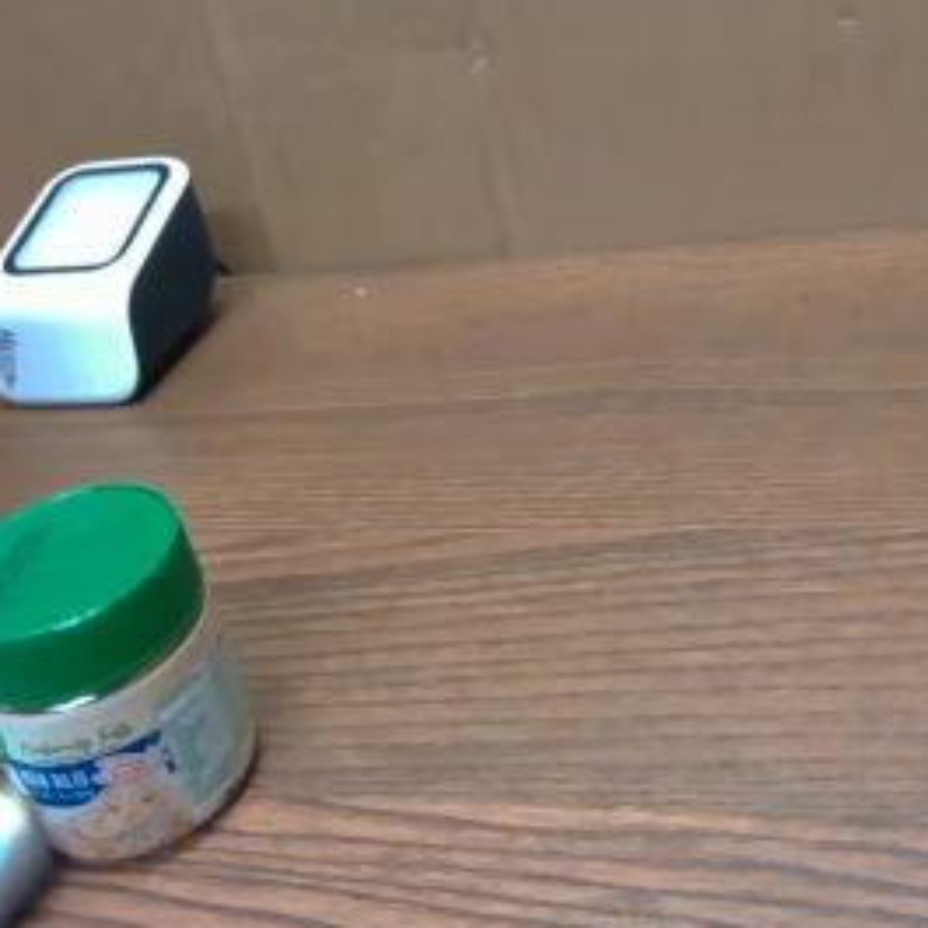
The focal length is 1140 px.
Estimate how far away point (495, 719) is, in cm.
34.1
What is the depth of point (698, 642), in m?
0.357
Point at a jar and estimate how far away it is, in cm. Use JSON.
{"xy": [71, 607], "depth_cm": 28.3}
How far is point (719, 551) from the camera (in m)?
0.394
